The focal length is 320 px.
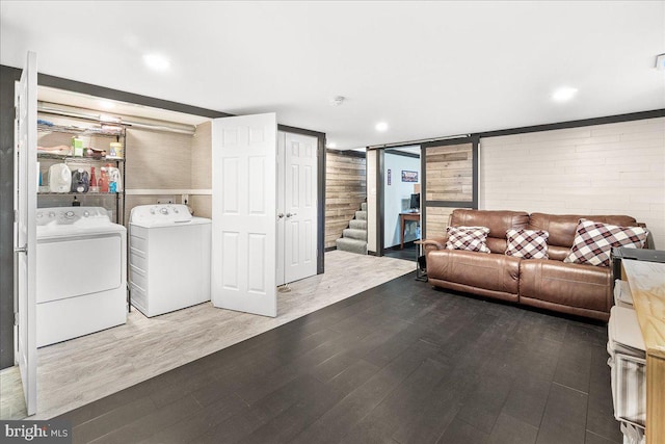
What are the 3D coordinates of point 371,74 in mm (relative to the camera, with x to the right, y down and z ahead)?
(306, -1158, 2498)

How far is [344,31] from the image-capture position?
1854 mm

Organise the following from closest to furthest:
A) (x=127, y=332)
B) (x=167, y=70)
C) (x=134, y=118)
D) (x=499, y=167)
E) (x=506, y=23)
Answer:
(x=506, y=23) → (x=167, y=70) → (x=127, y=332) → (x=134, y=118) → (x=499, y=167)

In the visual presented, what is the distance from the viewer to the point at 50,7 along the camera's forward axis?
163 cm

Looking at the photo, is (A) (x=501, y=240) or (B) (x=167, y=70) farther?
(A) (x=501, y=240)

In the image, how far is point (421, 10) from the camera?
163 centimetres

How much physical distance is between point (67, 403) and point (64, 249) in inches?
53.0

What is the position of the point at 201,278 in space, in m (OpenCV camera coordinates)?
(-1.48, 0.63, 3.59)

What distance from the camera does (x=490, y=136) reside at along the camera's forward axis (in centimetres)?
468

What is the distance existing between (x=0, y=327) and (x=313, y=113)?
330cm

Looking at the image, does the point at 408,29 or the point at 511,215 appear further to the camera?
the point at 511,215

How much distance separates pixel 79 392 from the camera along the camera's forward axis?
199cm

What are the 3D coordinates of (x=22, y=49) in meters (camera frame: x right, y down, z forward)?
(-2.01, -1.12, 2.06)

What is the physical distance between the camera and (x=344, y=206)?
23.1 feet

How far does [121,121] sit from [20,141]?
1570 mm

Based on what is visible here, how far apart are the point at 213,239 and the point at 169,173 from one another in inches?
45.0

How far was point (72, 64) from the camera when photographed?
232 cm

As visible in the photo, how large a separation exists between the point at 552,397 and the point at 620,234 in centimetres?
227

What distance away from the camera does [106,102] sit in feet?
9.91

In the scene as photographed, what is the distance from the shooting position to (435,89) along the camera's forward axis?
2.87 m

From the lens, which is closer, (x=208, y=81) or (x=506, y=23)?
(x=506, y=23)

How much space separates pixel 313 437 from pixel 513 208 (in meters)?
4.16

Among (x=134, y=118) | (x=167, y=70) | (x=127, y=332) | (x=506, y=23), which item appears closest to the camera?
(x=506, y=23)
